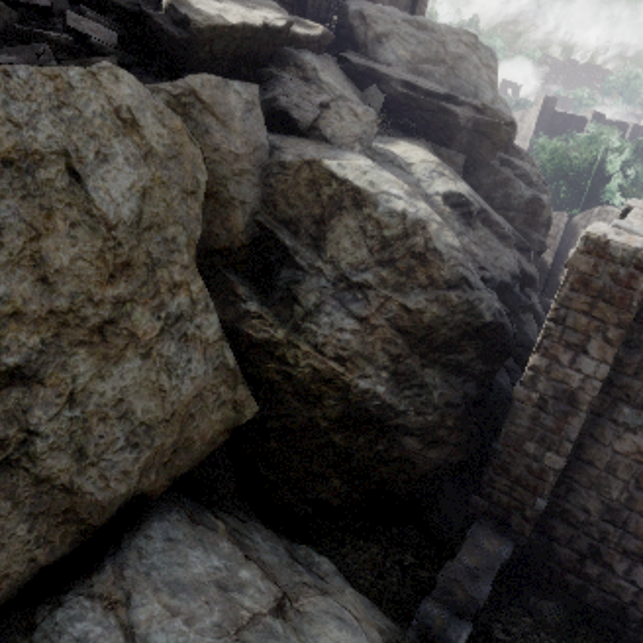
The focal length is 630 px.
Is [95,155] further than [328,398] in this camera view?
No

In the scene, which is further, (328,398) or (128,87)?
(328,398)

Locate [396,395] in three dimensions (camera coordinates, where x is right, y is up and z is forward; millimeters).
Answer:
(1505, -1439, 12079)

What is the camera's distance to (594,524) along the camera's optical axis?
11487 mm

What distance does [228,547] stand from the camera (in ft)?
31.2

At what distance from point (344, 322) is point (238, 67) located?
6360 mm

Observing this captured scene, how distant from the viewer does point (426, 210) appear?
487 inches

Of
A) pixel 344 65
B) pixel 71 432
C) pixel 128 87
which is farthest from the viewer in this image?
pixel 344 65

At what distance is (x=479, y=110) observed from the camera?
20.0 m

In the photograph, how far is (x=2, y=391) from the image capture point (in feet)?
26.1

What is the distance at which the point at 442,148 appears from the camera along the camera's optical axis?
63.4 ft

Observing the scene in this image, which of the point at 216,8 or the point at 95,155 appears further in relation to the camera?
the point at 216,8

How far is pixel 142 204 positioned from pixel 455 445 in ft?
25.2

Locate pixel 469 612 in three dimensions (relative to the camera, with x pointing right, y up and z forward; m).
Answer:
(2.44, -4.77, 9.94)

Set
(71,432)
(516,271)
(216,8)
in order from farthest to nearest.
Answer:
1. (516,271)
2. (216,8)
3. (71,432)

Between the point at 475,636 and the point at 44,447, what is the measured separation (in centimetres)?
812

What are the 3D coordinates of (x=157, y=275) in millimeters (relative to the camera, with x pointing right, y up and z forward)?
(-2396, 673, 9591)

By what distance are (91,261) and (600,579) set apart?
10731 millimetres

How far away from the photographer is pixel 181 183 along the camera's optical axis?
32.9 ft

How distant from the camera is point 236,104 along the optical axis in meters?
11.9

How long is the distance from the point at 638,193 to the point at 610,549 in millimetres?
38213

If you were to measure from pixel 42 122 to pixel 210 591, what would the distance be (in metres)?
6.58

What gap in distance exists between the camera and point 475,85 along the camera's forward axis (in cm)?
2272
